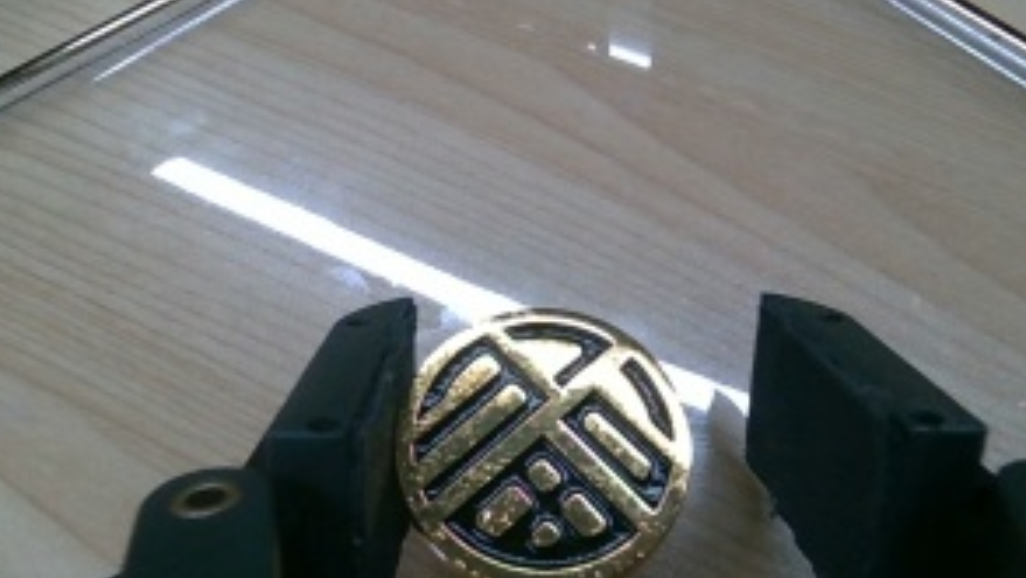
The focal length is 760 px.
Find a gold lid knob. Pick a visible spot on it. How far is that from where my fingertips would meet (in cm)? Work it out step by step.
Where the fingertips would meet: pixel (580, 345), depth ≈ 11.2 cm
Gold lid knob: pixel (544, 450), depth ≈ 8.2 cm
Forward = object depth − fingertip depth = 8.2 − 11.2 = -3.0 cm
Right of the fingertips ≈ -0.6 cm
Down from the fingertips ≈ 0.9 cm
Straight-line distance = √(forward² + right² + down²) = √((-3.0)² + (-0.6)² + 0.9²) = 3.2 cm
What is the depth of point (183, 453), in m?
0.114
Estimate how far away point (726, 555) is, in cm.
10.7
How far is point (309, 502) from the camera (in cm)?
6.6
